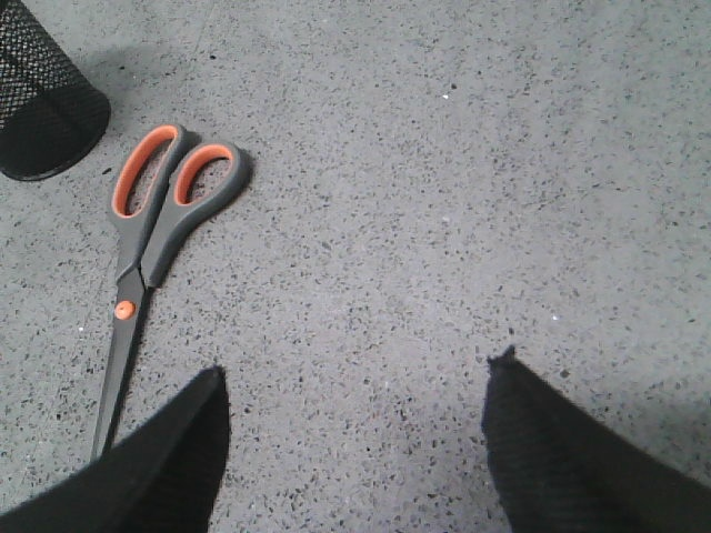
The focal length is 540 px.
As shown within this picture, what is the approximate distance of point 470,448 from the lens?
0.721 feet

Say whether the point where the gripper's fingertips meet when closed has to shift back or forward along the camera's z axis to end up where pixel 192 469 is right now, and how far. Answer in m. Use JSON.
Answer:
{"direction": "back", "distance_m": 0.028}

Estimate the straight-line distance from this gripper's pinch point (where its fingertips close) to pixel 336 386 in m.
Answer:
0.130

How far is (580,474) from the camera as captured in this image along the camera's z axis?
72 mm

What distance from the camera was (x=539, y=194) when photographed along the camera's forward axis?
27.1 centimetres

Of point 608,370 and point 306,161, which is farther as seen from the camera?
point 306,161

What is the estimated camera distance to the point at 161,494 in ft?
0.254

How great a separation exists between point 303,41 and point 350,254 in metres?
0.174

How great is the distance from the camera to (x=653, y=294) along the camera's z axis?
23.5cm

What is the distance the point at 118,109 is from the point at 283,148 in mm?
132

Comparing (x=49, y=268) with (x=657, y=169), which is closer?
(x=657, y=169)

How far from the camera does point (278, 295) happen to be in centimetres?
27.3

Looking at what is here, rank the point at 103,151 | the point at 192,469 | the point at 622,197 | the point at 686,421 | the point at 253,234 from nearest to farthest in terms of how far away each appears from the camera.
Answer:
the point at 192,469
the point at 686,421
the point at 622,197
the point at 253,234
the point at 103,151

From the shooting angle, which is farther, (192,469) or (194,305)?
(194,305)

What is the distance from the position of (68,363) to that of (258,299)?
10.2 centimetres

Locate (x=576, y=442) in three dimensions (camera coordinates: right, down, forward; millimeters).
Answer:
(31, 27, 80)

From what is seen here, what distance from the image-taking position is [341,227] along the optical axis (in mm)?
286

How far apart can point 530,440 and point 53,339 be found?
0.272m

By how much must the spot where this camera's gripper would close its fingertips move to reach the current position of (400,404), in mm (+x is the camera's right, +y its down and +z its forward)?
(17, 32, 117)

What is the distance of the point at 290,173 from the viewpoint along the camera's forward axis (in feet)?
1.023

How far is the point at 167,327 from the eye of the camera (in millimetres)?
277

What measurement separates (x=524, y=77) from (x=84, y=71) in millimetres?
308

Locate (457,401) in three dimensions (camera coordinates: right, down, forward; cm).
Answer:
(4.1, 6.2, 23.0)

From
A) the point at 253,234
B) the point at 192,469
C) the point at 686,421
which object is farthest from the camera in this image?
the point at 253,234

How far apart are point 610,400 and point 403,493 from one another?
9.0cm

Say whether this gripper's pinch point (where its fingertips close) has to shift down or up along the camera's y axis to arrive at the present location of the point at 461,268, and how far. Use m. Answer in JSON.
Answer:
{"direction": "up", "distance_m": 0.026}

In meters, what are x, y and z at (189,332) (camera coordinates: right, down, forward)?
(-0.085, 0.039, 0.273)
